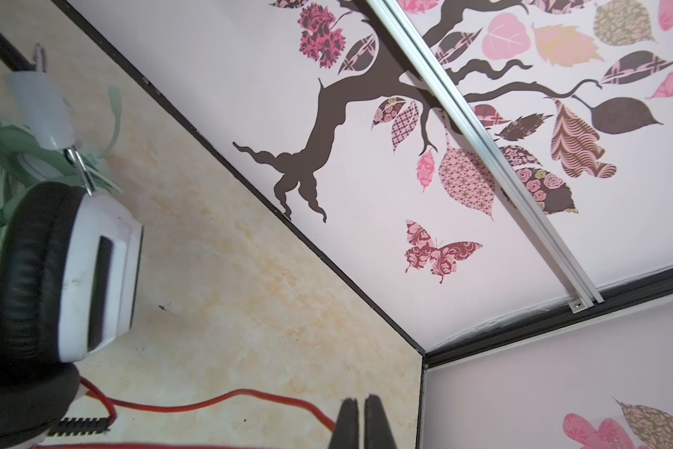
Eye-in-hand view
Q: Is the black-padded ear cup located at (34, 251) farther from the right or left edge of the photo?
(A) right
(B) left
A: A
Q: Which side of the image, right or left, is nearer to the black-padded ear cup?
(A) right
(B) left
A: B
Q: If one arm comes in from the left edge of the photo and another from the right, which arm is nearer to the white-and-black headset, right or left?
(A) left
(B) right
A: A
